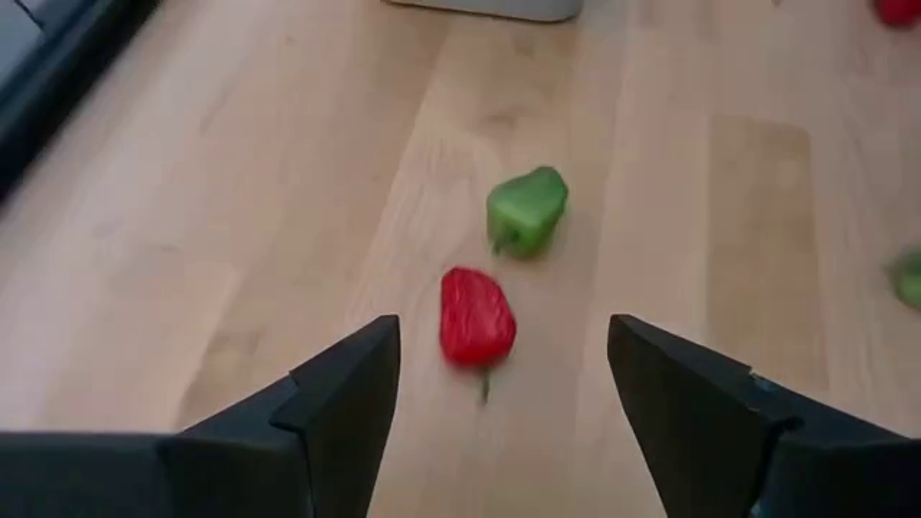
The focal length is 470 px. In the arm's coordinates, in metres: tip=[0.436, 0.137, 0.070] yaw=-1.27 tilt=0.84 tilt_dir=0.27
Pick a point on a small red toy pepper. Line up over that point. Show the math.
Small red toy pepper: at (478, 318)
Spot straight below the gripper: (488, 404)
Gap right in the picture ≈ -0.004 m
Gap up in the picture ≈ 0.024 m
Picture right, in the arm's axes = (cos(yaw), sin(yaw)) = (cos(-1.27), sin(-1.27)) = (0.296, -0.955)
Picture up, in the arm's axes = (-sin(yaw), cos(yaw)) = (0.955, 0.296)
Move = gap right × picture right + gap up × picture up = -0.004 × (0.296, -0.955) + 0.024 × (0.955, 0.296) = (0.022, 0.011) m
New position = tip + move = (0.436, 0.137) + (0.022, 0.011) = (0.458, 0.148) m
Length of the move = √(0.022² + 0.011²) = 0.025 m
Lined up already (within 0.02 m)? 0.025 ≥ 0.02, so no
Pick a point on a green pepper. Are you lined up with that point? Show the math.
Green pepper: at (525, 203)
Spot straight below the gripper: (488, 404)
Gap right in the picture ≈ 0.014 m
Gap up in the picture ≈ 0.070 m
Picture right, in the arm's axes = (cos(yaw), sin(yaw)) = (cos(-1.27), sin(-1.27)) = (0.296, -0.955)
Picture up, in the arm's axes = (-sin(yaw), cos(yaw)) = (0.955, 0.296)
Move = gap right × picture right + gap up × picture up = 0.014 × (0.296, -0.955) + 0.070 × (0.955, 0.296) = (0.071, 0.007) m
New position = tip + move = (0.436, 0.137) + (0.071, 0.007) = (0.507, 0.144) m
Length of the move = √(0.071² + 0.007²) = 0.071 m
Lined up (within 0.02 m)? 0.071 ≥ 0.02, so no
